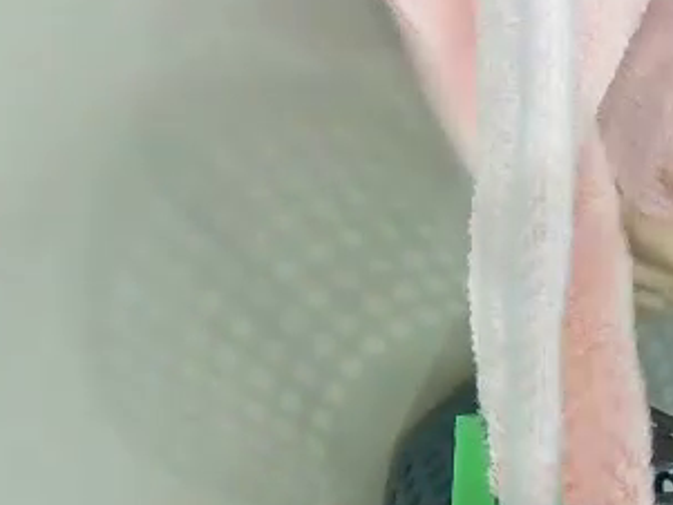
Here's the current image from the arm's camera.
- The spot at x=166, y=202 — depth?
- around 47.3 cm
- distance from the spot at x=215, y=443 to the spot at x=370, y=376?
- around 10.9 cm
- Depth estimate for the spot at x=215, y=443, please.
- around 50.8 cm
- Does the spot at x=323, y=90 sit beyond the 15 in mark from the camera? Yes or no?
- yes
